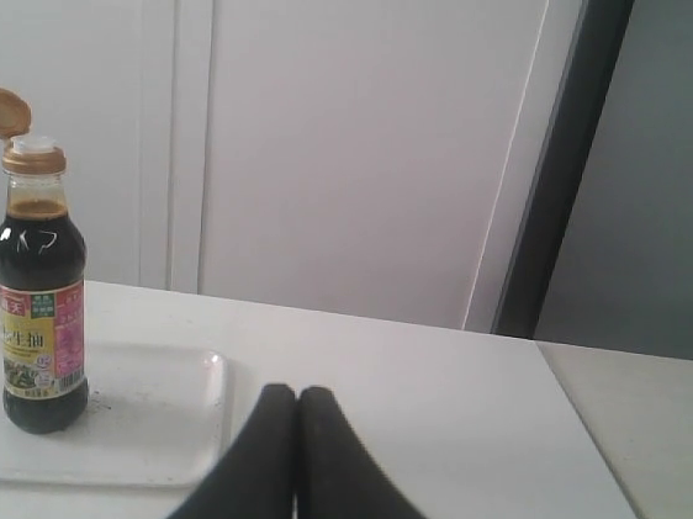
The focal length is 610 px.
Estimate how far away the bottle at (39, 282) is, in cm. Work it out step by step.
Real span ≈ 26.0 cm
Edge pixels: (21, 100), (55, 429)
Span in the image = √((55 - 21)² + (429 - 100)²) = 331 px
Distance from the camera = focal length · real span / span in the image = 610 · 26.0 / 331 = 47.9 cm
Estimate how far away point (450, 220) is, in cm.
116.5
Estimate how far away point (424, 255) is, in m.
1.198
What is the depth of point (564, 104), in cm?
101.7
